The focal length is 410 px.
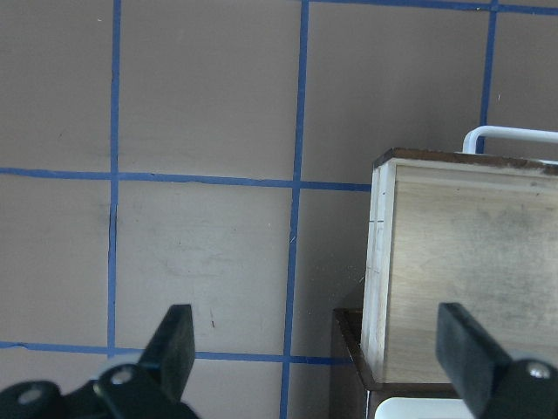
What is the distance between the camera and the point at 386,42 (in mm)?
524

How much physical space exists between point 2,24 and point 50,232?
0.272 metres

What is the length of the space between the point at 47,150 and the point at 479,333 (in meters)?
0.563

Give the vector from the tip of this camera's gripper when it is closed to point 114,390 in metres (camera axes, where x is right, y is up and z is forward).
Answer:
(-0.050, -0.003, -0.067)

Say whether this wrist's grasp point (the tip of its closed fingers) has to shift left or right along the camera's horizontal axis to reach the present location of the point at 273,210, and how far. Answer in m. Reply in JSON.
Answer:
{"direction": "left", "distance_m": 0.028}

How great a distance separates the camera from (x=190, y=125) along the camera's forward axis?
529mm

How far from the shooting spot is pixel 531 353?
422mm

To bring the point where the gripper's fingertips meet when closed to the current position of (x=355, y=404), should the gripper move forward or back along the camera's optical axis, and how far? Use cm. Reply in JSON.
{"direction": "forward", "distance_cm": 22.0}

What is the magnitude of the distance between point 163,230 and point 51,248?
150 mm

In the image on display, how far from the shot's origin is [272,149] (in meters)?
0.533

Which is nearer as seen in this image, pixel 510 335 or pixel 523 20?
pixel 510 335

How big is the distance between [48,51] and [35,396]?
0.554 metres

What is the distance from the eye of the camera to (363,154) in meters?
0.534

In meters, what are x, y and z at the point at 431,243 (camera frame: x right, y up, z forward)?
(0.152, -0.037, 0.427)

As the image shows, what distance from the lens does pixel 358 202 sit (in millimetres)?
539

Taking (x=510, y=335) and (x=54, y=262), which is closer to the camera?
(x=510, y=335)

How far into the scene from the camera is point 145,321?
547 millimetres

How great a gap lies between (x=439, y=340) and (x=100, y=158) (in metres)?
0.502

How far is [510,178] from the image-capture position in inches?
15.28

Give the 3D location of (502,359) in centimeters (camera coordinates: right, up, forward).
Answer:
(5.7, -4.0, 10.7)

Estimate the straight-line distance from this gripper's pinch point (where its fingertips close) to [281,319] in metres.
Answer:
0.405

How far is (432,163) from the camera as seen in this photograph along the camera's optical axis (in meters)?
0.374

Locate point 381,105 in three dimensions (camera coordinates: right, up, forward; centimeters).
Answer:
(12.4, 13.4, 53.0)

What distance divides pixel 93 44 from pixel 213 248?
0.997 ft
